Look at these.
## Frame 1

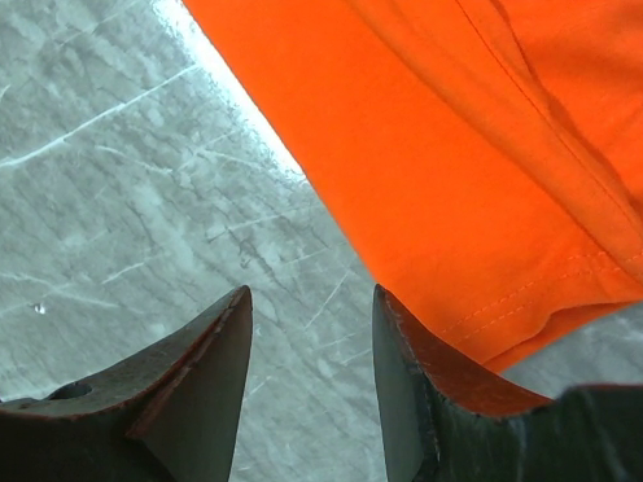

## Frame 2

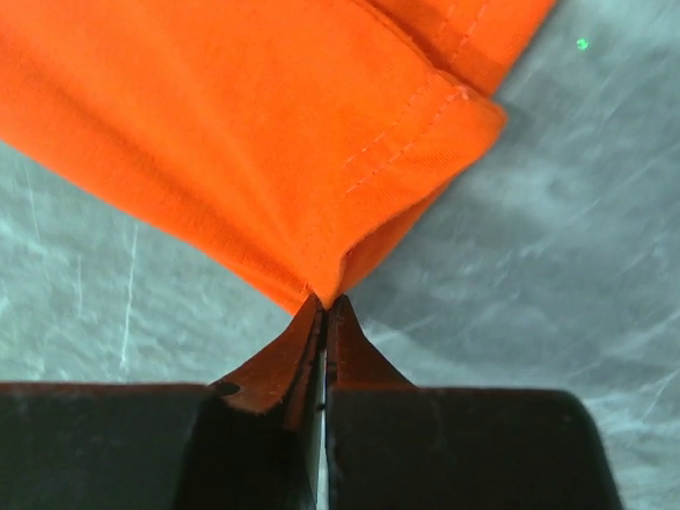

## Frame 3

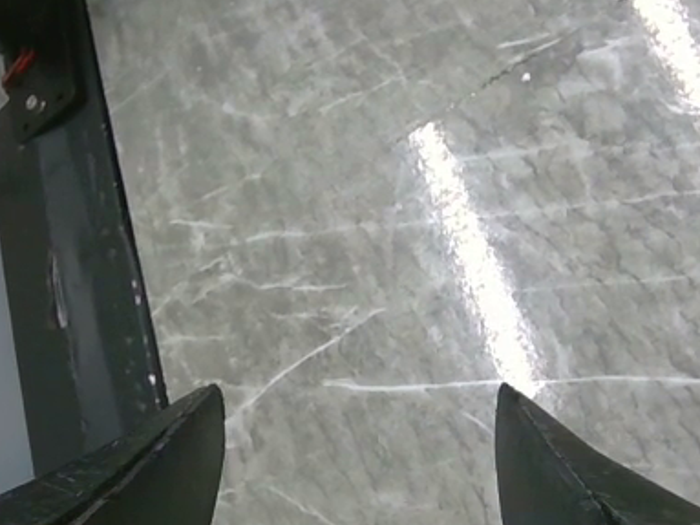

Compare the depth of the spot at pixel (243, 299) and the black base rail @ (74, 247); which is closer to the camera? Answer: The spot at pixel (243, 299)
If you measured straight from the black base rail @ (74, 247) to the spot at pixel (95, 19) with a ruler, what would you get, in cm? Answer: 17.1 cm
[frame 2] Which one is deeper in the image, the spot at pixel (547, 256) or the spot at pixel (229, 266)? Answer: The spot at pixel (229, 266)
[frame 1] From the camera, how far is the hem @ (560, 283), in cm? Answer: 17.8 cm
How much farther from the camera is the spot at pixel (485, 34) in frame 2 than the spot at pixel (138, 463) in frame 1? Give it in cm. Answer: 3.7 cm
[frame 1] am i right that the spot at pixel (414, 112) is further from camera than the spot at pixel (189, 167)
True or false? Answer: False
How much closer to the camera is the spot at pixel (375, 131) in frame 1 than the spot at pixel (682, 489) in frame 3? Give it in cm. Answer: 6.0 cm
